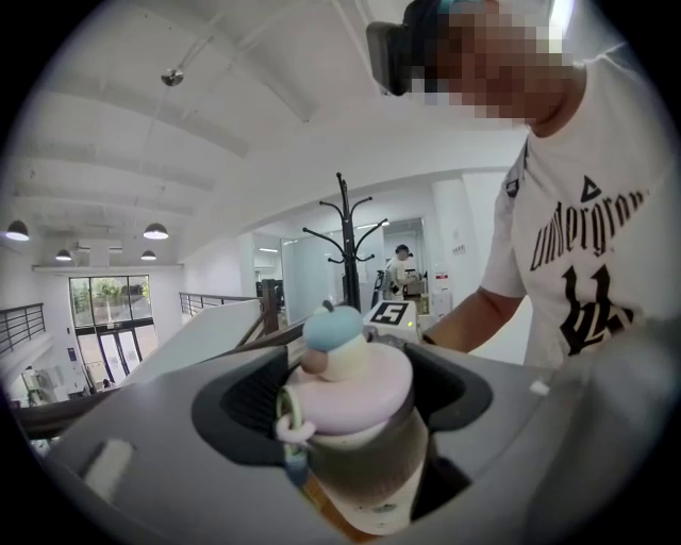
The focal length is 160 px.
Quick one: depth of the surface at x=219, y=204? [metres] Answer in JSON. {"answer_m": 2.81}
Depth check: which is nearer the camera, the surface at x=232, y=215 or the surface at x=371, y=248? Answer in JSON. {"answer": "surface at x=232, y=215"}
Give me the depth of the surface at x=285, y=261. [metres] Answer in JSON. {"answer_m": 4.13}
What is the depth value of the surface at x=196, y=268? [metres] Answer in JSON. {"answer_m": 3.87}
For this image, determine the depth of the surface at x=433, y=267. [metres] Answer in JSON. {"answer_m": 2.82}
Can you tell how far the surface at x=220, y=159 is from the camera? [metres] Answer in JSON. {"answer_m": 2.29}
